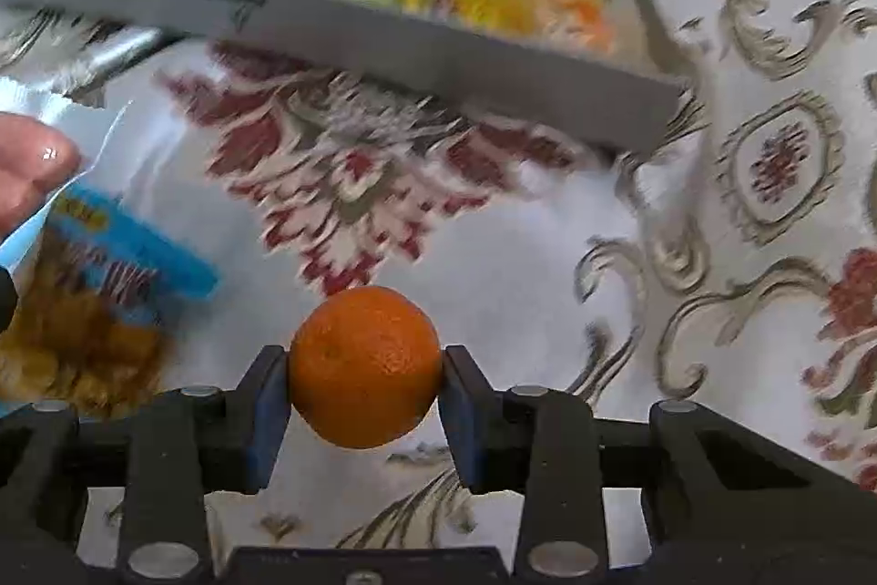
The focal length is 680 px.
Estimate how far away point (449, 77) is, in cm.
26.3
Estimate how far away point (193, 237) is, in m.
0.223
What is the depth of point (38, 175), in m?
0.149
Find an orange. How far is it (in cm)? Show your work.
Location: (364, 375)
Opposite edges: (309, 424), (421, 312)
Size in pixels = sqrt((421 - 309)^2 + (424 - 312)^2) = 158 px
True size ≈ 3.2 cm
Depth = focal length * true size / size in pixels = 680 * 3.2 / 158 = 13.8 cm
